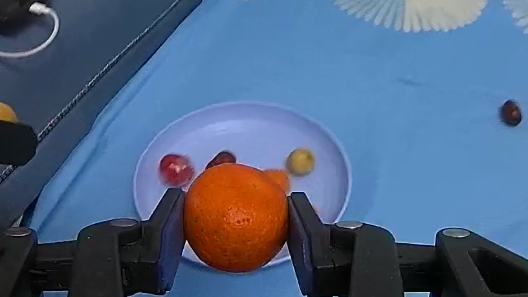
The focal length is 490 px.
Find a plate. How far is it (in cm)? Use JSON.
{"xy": [261, 132], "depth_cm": 50.5}
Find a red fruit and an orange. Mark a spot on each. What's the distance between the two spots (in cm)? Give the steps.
Red fruit: at (175, 167), depth ~ 44.9 cm
Orange: at (235, 211), depth ~ 12.9 cm
Offset across the image ~ 7.2 cm
Depth offset = 44.9 - 12.9 = 32.0 cm
Total distance = sqrt(offset across the image**2 + depth offset**2) = sqrt(7.2**2 + 32.0**2) = 32.8 cm
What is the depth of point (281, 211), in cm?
13.3
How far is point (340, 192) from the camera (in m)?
0.428
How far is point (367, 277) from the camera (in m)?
0.077
